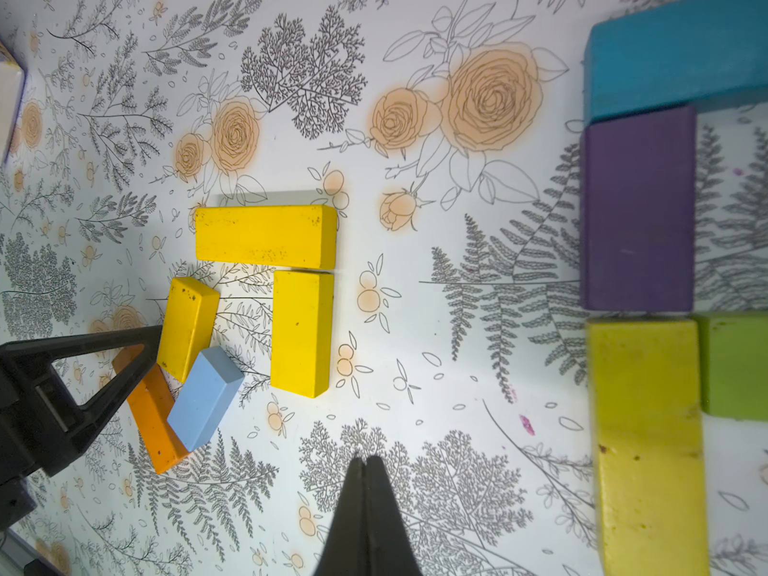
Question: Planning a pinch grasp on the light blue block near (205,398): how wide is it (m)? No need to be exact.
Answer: 0.03 meters.

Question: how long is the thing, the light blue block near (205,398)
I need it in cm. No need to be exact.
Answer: 6 centimeters.

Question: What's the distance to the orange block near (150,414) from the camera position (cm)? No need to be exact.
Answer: 23 centimeters.

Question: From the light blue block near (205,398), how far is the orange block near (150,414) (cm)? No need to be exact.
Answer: 6 centimeters.

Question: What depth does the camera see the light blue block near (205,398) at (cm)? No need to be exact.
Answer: 20 centimeters.

